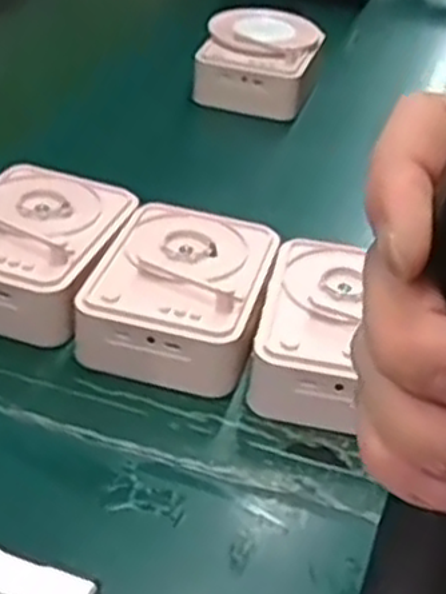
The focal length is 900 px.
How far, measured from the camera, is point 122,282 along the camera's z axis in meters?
0.520

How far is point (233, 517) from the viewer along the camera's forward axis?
440mm

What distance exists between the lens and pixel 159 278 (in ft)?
1.706

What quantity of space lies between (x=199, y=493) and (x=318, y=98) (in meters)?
0.481

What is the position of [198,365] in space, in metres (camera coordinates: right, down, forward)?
(-0.014, 0.038, 0.499)

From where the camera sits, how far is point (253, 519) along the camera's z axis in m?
0.439

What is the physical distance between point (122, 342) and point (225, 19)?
44.6cm

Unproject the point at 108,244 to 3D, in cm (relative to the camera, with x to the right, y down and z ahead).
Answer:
(-6.9, -3.1, 55.1)

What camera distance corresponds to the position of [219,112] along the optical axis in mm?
813

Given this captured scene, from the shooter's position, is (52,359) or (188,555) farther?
(52,359)

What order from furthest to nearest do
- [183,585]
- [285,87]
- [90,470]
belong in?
[285,87] > [90,470] > [183,585]

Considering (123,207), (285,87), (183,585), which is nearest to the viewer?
(183,585)

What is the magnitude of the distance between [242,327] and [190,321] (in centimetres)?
2.9

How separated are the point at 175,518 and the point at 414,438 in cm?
26.2

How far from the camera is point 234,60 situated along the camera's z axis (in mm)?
803

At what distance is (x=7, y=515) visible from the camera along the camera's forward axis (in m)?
0.432

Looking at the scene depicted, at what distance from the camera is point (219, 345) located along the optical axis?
1.617 feet

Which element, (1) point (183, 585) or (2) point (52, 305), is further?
(2) point (52, 305)

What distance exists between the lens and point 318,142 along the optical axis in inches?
30.58

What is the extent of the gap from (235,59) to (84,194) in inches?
10.80

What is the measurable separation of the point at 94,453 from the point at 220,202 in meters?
0.343

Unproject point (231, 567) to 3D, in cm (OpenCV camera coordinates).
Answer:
(0.4, 12.8, 41.7)

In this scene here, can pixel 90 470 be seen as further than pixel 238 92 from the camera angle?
No
